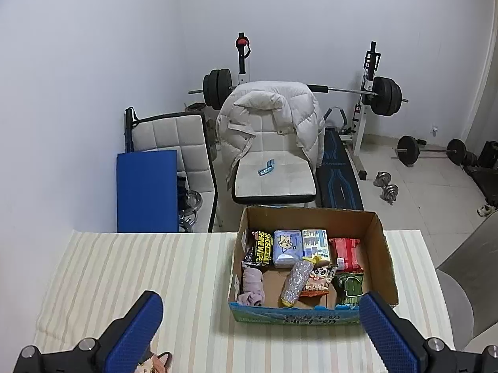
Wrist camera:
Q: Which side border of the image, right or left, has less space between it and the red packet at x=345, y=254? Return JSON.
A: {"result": "right"}
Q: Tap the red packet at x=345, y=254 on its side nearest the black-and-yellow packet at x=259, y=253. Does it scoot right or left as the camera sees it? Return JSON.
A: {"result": "right"}
